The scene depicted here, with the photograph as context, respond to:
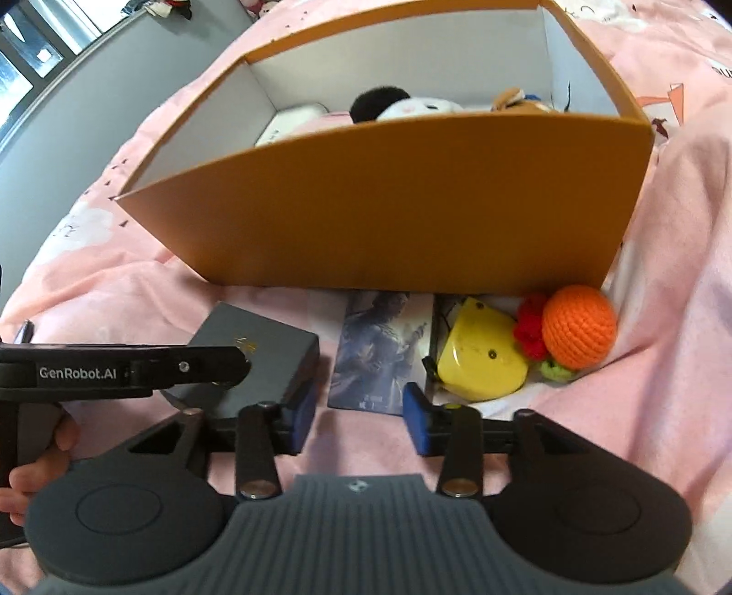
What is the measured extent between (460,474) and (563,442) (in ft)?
0.099

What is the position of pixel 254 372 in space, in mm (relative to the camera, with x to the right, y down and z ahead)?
(-58, 35, 179)

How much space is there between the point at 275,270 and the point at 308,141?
118 mm

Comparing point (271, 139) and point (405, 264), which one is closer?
point (405, 264)

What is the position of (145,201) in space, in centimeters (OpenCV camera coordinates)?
(-13.6, -6.7, 17.9)

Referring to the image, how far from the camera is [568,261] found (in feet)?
0.463

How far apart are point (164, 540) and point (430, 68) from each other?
34.8 centimetres

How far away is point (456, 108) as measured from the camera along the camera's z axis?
185 millimetres

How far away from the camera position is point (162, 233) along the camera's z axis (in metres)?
0.212

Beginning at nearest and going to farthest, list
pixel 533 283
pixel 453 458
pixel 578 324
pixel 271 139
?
1. pixel 453 458
2. pixel 578 324
3. pixel 533 283
4. pixel 271 139

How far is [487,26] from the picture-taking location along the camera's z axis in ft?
0.649

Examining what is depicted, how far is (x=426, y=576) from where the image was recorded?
35 millimetres

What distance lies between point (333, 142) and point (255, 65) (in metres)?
0.270

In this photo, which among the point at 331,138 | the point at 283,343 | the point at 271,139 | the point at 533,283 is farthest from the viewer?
the point at 271,139

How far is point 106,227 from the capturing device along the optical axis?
361 millimetres

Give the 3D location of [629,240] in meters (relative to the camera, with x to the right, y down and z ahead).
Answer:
(0.161, -0.041, 0.155)

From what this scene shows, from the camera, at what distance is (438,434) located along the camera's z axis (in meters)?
0.096

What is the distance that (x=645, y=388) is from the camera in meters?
0.125

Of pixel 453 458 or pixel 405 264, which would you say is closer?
pixel 453 458

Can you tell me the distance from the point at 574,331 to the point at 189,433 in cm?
16.0

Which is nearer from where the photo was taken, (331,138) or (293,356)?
(331,138)

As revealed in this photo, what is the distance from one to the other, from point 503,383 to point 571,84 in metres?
0.197

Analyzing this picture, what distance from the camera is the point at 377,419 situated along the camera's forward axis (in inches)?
7.11
